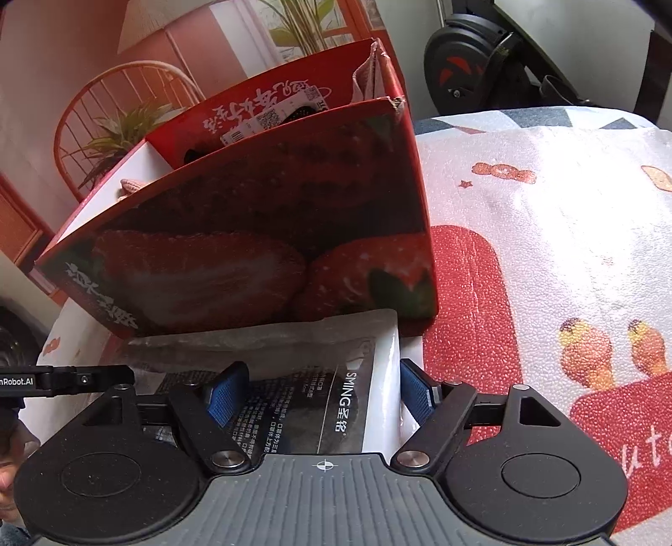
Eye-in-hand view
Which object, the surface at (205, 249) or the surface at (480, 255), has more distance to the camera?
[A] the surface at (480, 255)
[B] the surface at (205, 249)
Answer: [A] the surface at (480, 255)
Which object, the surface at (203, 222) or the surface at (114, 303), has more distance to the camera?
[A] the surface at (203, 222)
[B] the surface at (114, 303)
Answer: [B] the surface at (114, 303)
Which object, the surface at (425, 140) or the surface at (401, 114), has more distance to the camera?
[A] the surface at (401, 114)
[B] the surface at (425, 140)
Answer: [B] the surface at (425, 140)
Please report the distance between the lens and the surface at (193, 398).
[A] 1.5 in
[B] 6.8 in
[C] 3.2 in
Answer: [C] 3.2 in
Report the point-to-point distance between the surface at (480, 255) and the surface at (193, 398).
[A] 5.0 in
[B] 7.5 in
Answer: [B] 7.5 in
